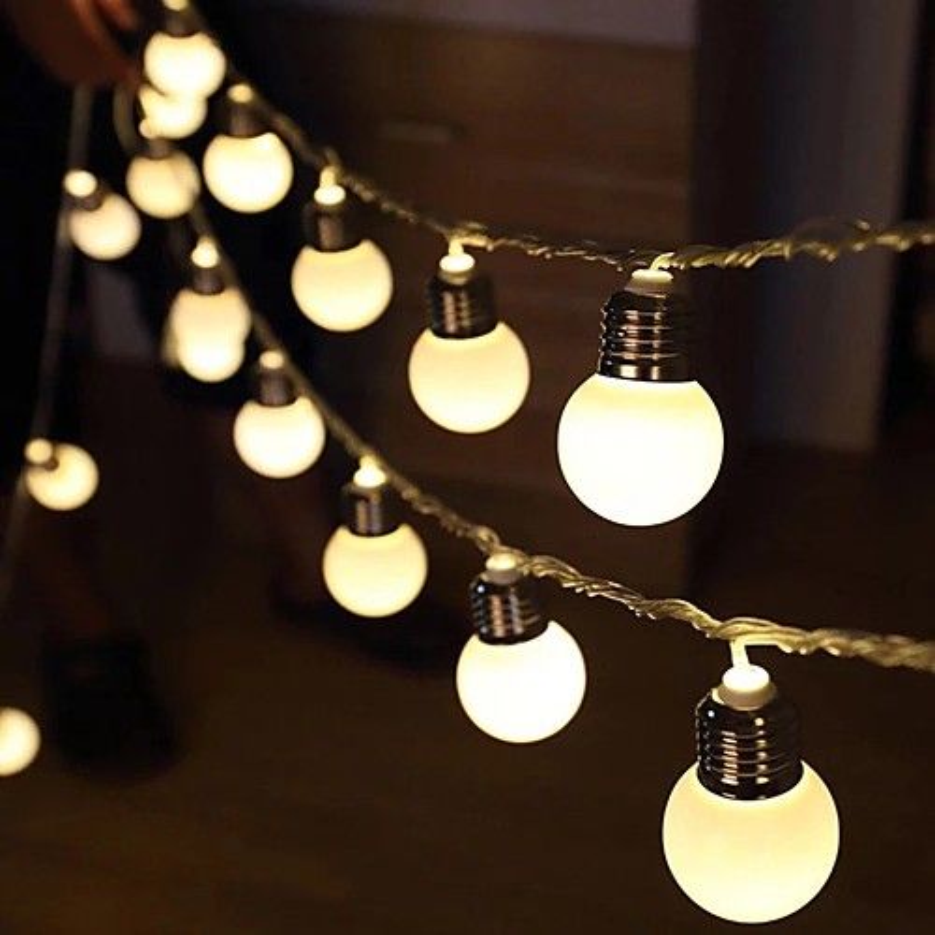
Query: Estimate the camera's range to the bulb socket at (747,748).
[1] 64.4 cm
[2] 29.3 cm
Result: 1
Query: Camera-to-light bulb at (642,416) range?
[1] 24.6 cm
[2] 64.7 cm
[3] 39.9 cm
Result: 2
Query: hey which is further back, the frosted white glass globe at (750,848) or the spot at pixel (468,677)
[1] the frosted white glass globe at (750,848)
[2] the spot at pixel (468,677)
Result: 2
Query: At what distance from the camera does the spot at pixel (640,429) appear?
[1] 33.2 cm
[2] 245.5 cm
[3] 64.6 cm
[4] 126.0 cm
Result: 3
